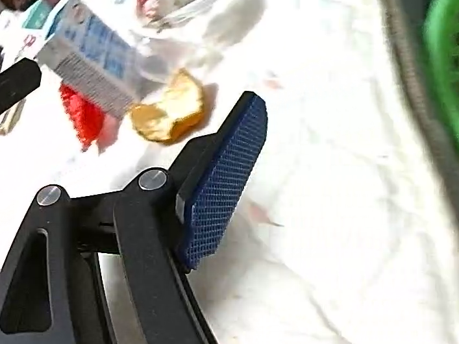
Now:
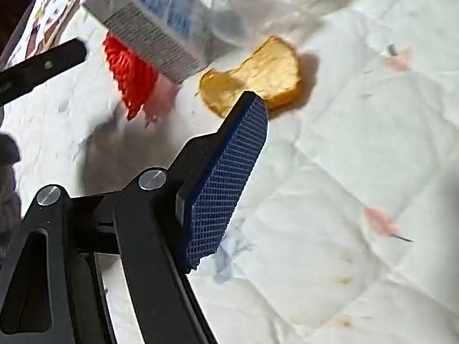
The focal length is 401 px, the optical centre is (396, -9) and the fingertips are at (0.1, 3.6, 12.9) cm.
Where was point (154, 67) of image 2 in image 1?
[99, 106]
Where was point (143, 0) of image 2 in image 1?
[83, 50]
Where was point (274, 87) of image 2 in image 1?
[186, 111]
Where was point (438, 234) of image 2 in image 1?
[301, 219]
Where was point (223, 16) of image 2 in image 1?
[149, 59]
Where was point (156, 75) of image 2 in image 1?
[103, 113]
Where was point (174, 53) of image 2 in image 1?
[112, 93]
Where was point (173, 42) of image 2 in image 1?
[110, 83]
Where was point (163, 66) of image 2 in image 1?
[106, 104]
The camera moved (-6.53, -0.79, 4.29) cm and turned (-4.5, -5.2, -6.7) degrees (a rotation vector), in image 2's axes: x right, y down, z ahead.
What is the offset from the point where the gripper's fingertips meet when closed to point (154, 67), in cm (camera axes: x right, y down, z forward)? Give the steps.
Same point in image 1: (99, 106)
Lens distortion: too large to triangulate
Depth ≈ 26.8 cm
Right of the camera ≈ -19.0 cm
Down from the camera ≈ 5.9 cm
From the fingertips = (right, down, depth) − fingertips = (-19.0, 5.9, 26.8) − (0.1, 3.6, 12.9) = (-19.1, 2.3, 13.9) cm
Between the fingers? no
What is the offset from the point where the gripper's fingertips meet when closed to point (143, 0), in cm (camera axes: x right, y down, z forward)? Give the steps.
Same point in image 1: (83, 50)
Lens distortion: too large to triangulate
Depth ≈ 23.7 cm
Right of the camera ≈ -17.5 cm
Down from the camera ≈ 0.6 cm
From the fingertips = (right, down, depth) − fingertips = (-17.5, 0.6, 23.7) − (0.1, 3.6, 12.9) = (-17.6, -3.0, 10.8) cm
Between the fingers? no
